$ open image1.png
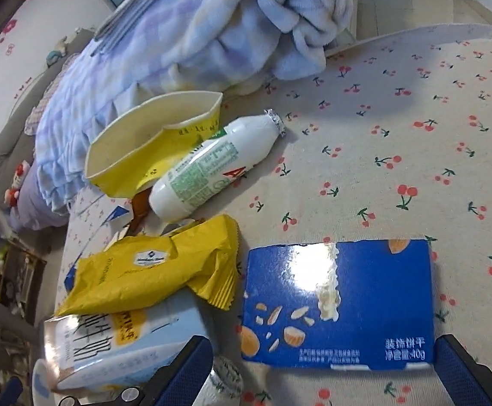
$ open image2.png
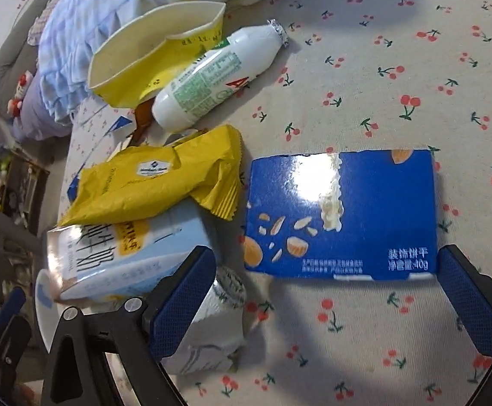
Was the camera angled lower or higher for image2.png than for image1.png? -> Lower
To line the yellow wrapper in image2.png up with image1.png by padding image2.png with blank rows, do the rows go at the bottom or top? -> Top
